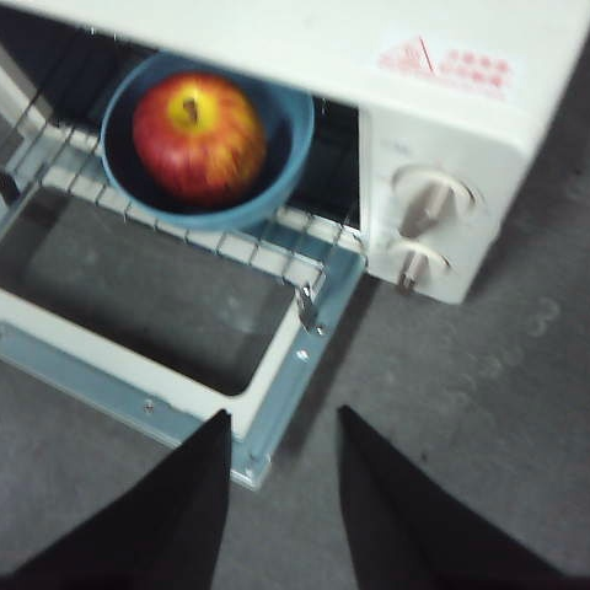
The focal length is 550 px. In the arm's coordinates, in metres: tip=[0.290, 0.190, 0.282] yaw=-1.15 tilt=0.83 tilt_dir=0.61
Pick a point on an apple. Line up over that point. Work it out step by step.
Apple: pixel (198, 135)
Where the gripper would land: (356, 510)
Gap right in the picture ≈ -0.064 m
Gap up in the picture ≈ 0.172 m
Picture right, in the arm's axes = (cos(yaw), sin(yaw)) = (cos(-1.15), sin(-1.15)) = (0.408, -0.913)
Picture up, in the arm's axes = (-sin(yaw), cos(yaw)) = (0.913, 0.408)
Move = gap right × picture right + gap up × picture up = -0.064 × (0.408, -0.913) + 0.172 × (0.913, 0.408) = (0.131, 0.129) m
Goal = tip + move = (0.290, 0.190) + (0.131, 0.129) = (0.421, 0.319) m
Length of the move = √(0.131² + 0.129²) = 0.184 m
Already lined up (within 0.02 m)? 0.184 ≥ 0.02, so no
